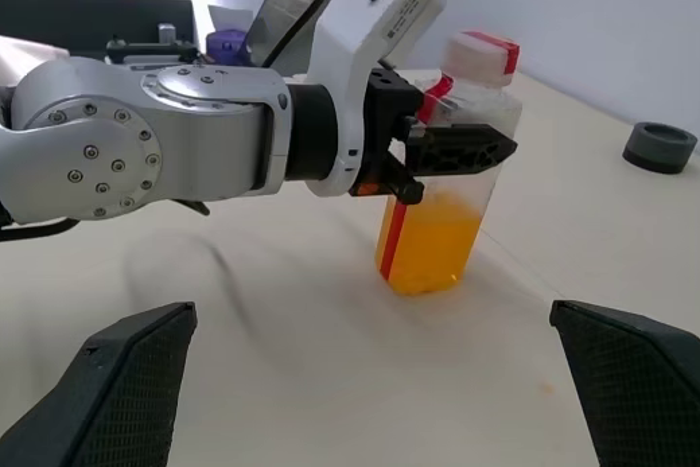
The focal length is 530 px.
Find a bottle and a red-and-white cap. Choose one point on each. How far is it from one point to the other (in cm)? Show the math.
Bottle: at (426, 242), depth ≈ 33.3 cm
Red-and-white cap: at (482, 59), depth ≈ 26.6 cm
Difference across the image ≈ 9.1 cm
Depth difference = 33.3 - 26.6 = 6.7 cm
Straight-line distance = √(difference across the image² + depth difference²) = √(9.1² + 6.7²) = 11.3 cm
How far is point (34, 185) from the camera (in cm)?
21.0
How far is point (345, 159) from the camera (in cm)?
26.1
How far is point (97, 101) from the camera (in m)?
0.203
